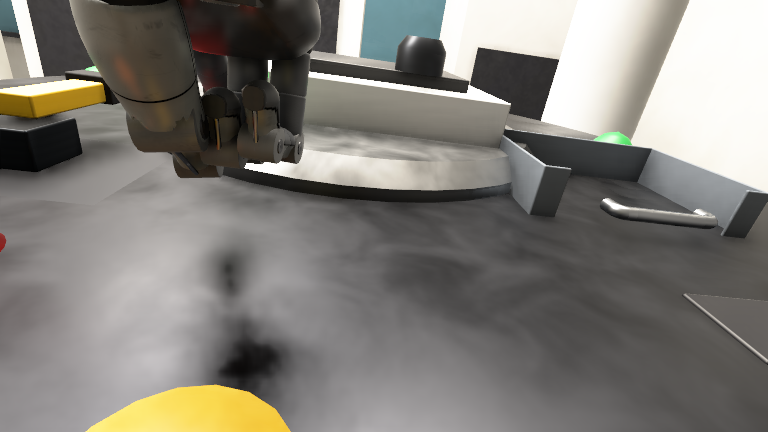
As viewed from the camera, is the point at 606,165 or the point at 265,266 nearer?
the point at 265,266

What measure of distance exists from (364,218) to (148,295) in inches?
5.93

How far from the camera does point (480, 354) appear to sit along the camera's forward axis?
0.569 ft

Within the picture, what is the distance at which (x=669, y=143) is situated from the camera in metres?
2.383

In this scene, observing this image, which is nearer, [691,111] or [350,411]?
[350,411]

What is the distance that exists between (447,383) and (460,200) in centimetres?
21.6

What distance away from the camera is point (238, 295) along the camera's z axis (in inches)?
7.39

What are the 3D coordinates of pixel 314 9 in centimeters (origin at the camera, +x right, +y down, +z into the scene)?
(-2.6, -7.8, 14.2)

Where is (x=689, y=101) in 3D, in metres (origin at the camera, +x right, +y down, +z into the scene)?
(1.851, -0.694, 2.271)

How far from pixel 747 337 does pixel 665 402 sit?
0.317 feet

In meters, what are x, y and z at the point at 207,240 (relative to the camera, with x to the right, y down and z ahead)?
(-0.108, 0.015, 0.230)

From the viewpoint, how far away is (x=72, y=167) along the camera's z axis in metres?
0.300

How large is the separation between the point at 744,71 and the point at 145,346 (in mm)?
2805

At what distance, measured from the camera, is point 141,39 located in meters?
0.113

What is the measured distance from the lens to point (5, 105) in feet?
0.918

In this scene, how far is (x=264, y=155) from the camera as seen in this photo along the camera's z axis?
0.153 m

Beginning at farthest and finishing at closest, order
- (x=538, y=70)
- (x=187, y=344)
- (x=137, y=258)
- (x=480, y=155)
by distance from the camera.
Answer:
(x=538, y=70) → (x=480, y=155) → (x=137, y=258) → (x=187, y=344)

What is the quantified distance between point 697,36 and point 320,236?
9.839ft

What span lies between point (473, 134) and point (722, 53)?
2583mm

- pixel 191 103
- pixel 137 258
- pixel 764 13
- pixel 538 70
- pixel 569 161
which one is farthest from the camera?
pixel 764 13

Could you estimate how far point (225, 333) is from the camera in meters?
0.164

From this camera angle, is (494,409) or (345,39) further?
(345,39)

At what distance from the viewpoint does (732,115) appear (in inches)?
78.75
